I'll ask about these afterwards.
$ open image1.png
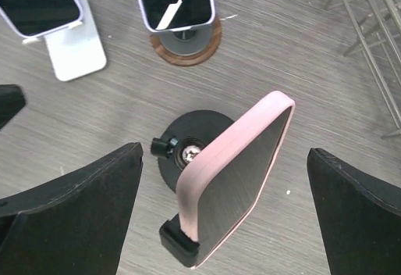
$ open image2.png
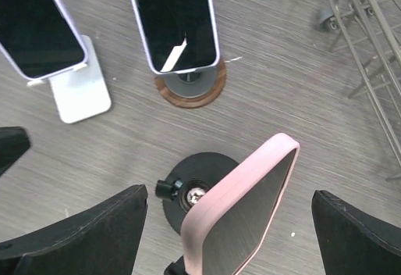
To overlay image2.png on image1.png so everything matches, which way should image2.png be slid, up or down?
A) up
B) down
A)
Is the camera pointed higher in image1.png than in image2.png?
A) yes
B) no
B)
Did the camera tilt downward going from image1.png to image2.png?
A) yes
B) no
B)
